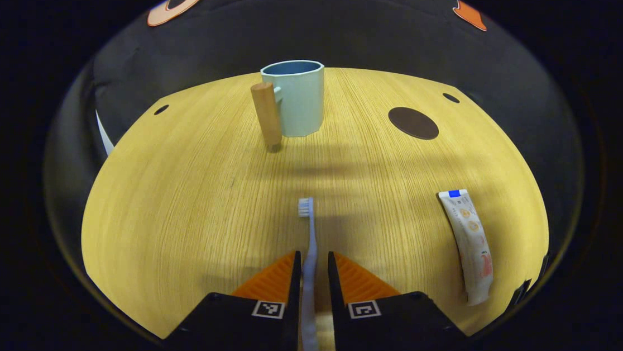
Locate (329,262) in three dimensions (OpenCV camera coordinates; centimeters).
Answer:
(1.4, 7.5, 12.2)

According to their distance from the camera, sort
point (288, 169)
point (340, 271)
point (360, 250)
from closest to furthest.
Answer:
point (340, 271), point (360, 250), point (288, 169)

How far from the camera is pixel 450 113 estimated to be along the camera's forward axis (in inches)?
11.94

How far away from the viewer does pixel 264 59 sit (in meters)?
0.41

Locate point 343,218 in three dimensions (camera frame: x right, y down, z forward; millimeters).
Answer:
(33, 49, 175)

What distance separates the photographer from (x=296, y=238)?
0.536ft

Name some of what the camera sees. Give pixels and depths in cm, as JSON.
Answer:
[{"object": "table", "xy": [179, 226], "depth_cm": 16.7}, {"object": "toothbrush", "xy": [308, 265], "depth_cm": 13.9}]

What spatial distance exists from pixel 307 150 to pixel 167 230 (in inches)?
8.86

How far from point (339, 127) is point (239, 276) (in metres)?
0.26

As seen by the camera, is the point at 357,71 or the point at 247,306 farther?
the point at 357,71

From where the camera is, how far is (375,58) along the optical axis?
40.5 centimetres

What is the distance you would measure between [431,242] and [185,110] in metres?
0.56

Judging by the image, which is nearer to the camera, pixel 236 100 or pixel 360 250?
pixel 360 250

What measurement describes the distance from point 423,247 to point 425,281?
0.04 metres

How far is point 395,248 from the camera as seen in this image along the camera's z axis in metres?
0.15

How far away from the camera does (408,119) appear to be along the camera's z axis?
278 mm

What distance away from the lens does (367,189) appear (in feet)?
0.64

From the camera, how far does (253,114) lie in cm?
29.7
